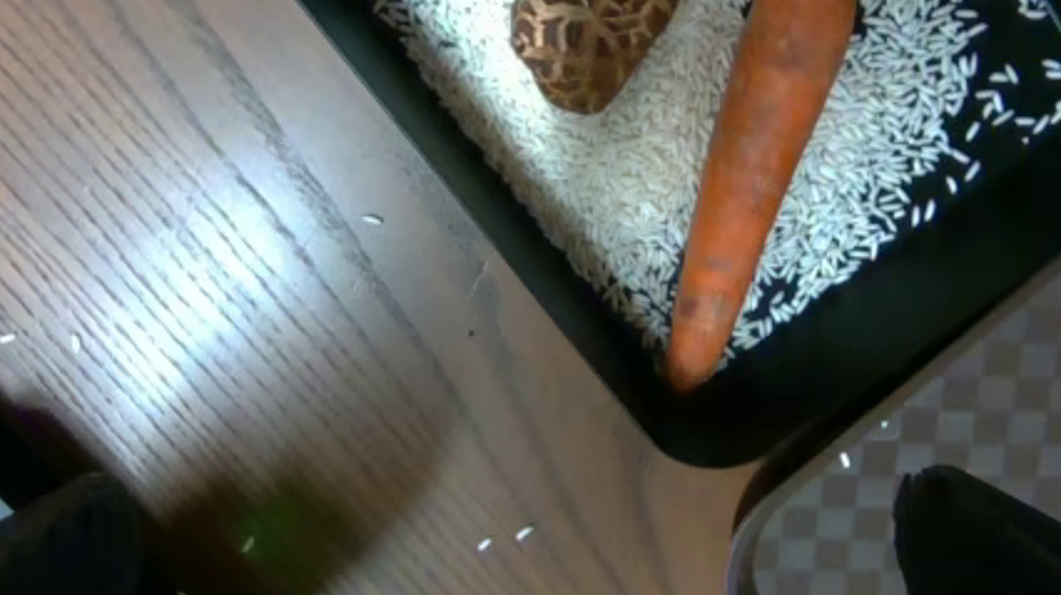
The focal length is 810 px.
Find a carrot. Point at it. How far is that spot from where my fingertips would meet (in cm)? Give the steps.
Where the fingertips would meet: at (511, 514), depth ≈ 9.5 cm
Carrot: at (803, 13), depth ≈ 21.9 cm
Forward = object depth - fingertip depth = 21.9 - 9.5 = 12.4 cm
Right of the fingertips ≈ 7.8 cm
Down from the fingertips ≈ -9.2 cm
Total distance = sqrt(forward^2 + right^2 + down^2) = sqrt(12.4^2 + 7.8^2 + (-9.2)^2) = 17.3 cm
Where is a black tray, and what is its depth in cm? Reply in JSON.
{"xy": [838, 359], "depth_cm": 25.9}
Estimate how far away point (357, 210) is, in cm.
26.0
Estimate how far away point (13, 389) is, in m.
0.273
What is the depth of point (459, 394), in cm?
27.6
